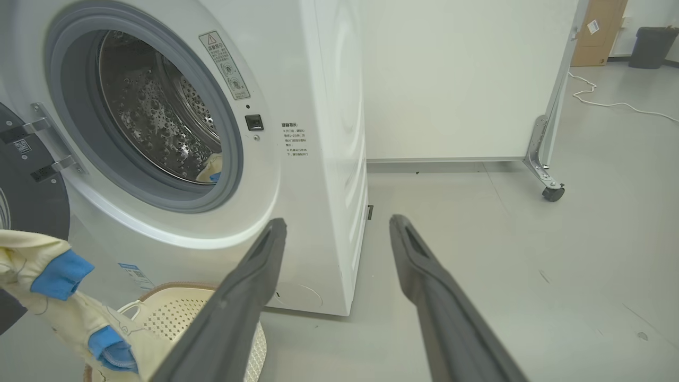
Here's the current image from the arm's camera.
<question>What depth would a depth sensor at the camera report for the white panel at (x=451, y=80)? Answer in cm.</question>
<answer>roughly 84.3 cm</answer>
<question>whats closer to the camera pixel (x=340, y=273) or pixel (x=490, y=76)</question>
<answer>pixel (x=340, y=273)</answer>
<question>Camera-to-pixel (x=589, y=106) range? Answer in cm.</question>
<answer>roughly 139.6 cm</answer>
